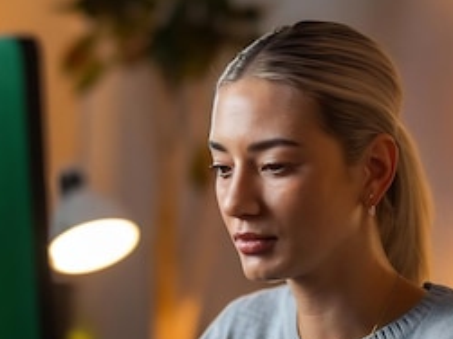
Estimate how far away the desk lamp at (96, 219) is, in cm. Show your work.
Edge pixels: (75, 168), (75, 276)
Physical span: about 24.4 cm
Apparent span = 276 - 168 = 108 px
Focal length: about 1750 px
Distance = focal length * physical span / apparent span = 1750 * 24.4 / 108 = 395.4 cm
